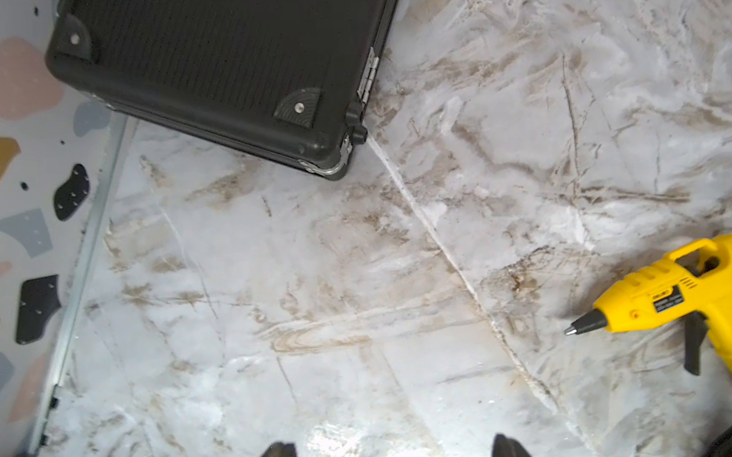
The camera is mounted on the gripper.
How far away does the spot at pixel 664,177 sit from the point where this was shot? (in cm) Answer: 26
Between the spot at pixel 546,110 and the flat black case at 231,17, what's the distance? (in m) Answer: 0.23
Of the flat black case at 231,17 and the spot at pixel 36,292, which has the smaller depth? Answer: flat black case at 231,17
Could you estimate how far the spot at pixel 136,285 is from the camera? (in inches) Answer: 12
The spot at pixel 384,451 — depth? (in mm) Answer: 261
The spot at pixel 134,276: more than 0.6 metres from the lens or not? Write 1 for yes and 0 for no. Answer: 0
